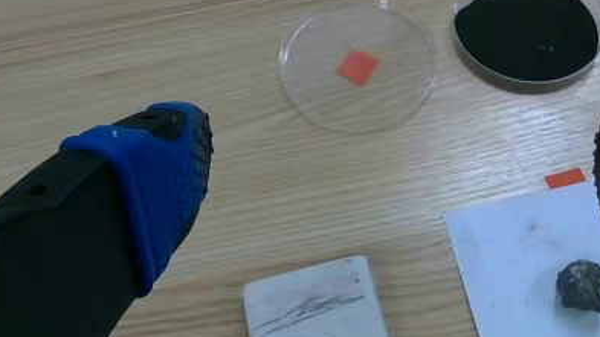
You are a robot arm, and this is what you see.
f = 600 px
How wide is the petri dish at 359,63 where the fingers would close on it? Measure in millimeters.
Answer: roughly 91 mm
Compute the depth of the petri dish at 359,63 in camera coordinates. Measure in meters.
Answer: It's about 0.355 m away.
